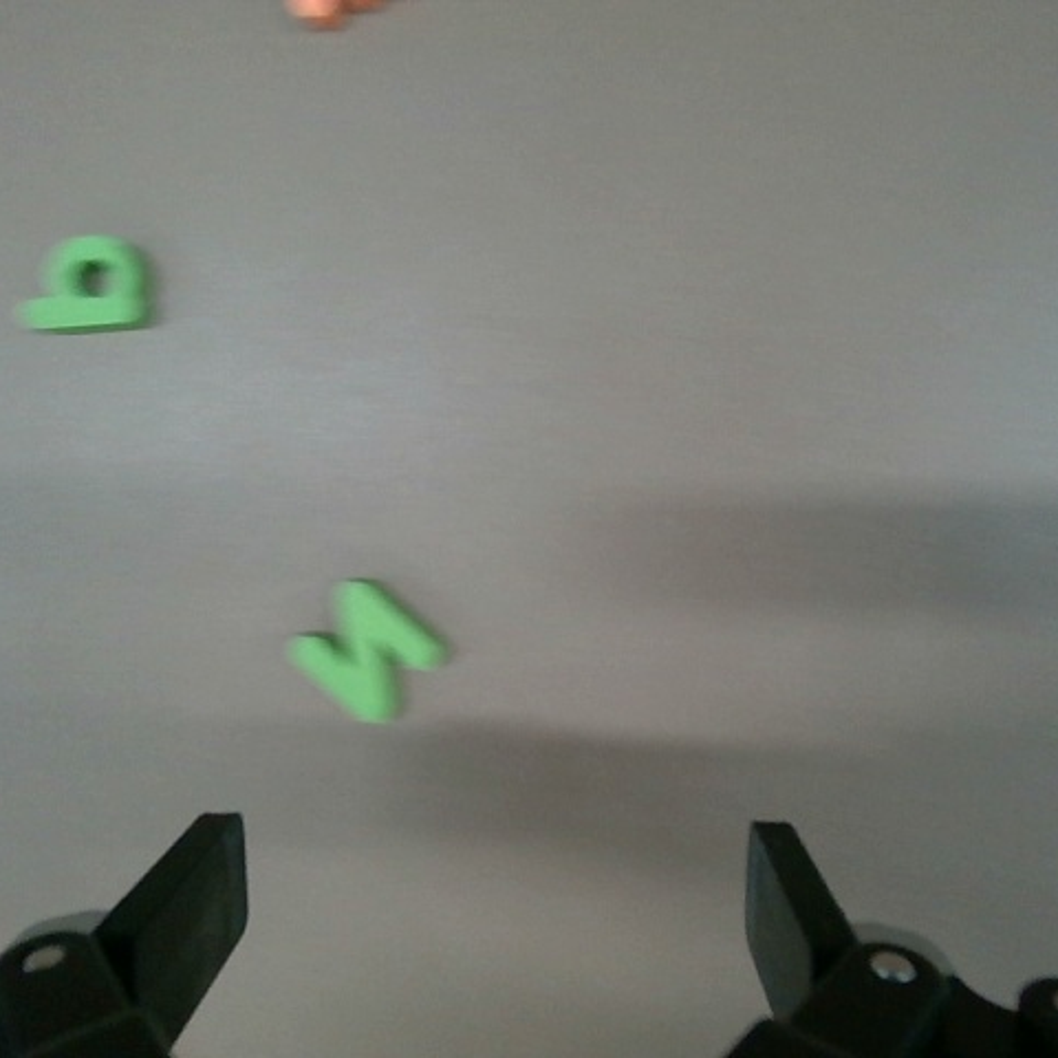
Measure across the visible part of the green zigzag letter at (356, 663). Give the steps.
True size ≈ 3.3 cm
Opposite edges: (330, 695), (405, 606)
Size in pixels = sqrt((405 - 330)^2 + (695 - 606)^2) = 116 px
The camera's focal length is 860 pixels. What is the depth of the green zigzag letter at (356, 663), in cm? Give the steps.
Depth = focal length * true size / size in pixels = 860 * 3.3 / 116 = 24.5 cm
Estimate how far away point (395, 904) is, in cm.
24.8
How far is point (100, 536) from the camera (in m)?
0.25
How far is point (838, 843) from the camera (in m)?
0.24
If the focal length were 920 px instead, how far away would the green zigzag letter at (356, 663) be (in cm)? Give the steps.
Depth = focal length * true size / size in pixels = 920 * 3.3 / 116 = 26.2 cm
